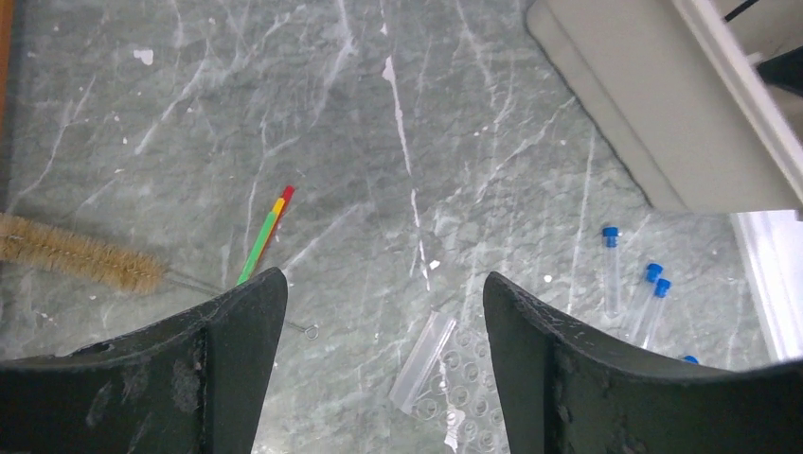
Q1. What's the horizontal offset of the small round blue cap at (662, 286) from the tool tip in this view? No need to be exact.
A1. Seen from the wrist camera, the small round blue cap at (662, 286) is offset from the fingertips by 26 cm right.

Q2. Fingertips to the brush at (43, 246): how far? No need to be exact.
A2. The gap between the jaw tips and the brush at (43, 246) is about 22 cm.

Q3. What's the approach distance from the fingertips to the small round blue cap at (662, 286)? No need to be exact.
A3. The forward offset of the small round blue cap at (662, 286) from the gripper's fingertips along the tool axis is 13 cm.

